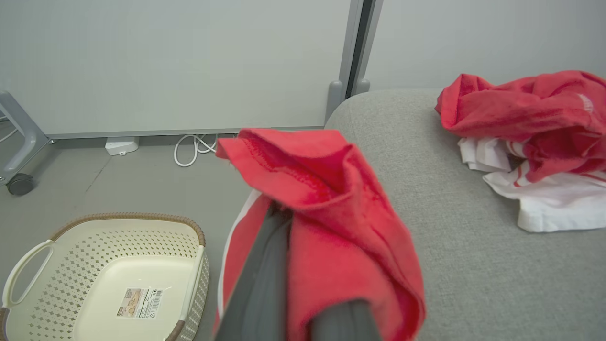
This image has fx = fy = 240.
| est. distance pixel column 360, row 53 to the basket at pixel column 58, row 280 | 0.809 m |
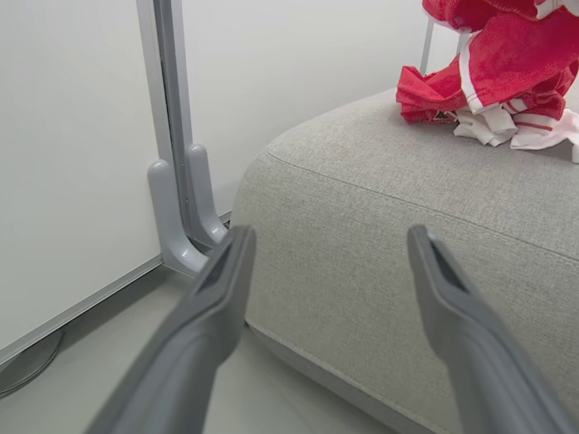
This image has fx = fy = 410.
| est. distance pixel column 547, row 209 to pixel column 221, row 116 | 0.554 m |
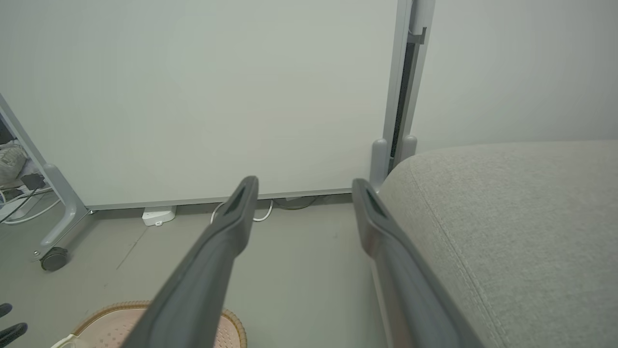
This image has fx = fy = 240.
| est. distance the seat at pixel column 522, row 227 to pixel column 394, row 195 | 0.154 m |
